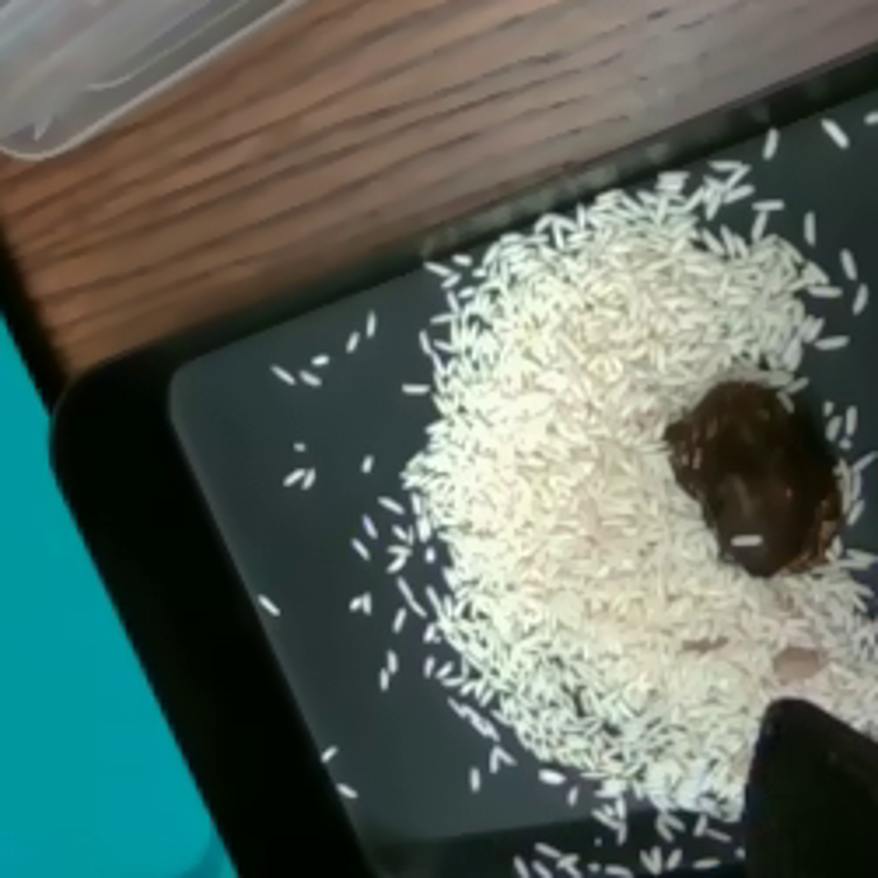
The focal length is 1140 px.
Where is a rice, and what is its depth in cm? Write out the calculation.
Position in the image: (627, 309)
Endpoints: (559, 218), (730, 817)
Size in the image = √((730 − 559)² + (817 − 218)²) = 623 px
Physical size ≈ 15.1 cm
Depth = focal length × physical size ÷ size in the image = 1140 × 15.1 ÷ 623 = 27.6 cm
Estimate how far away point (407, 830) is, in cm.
31.2
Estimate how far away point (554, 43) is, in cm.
24.9
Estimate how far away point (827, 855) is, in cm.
8.0
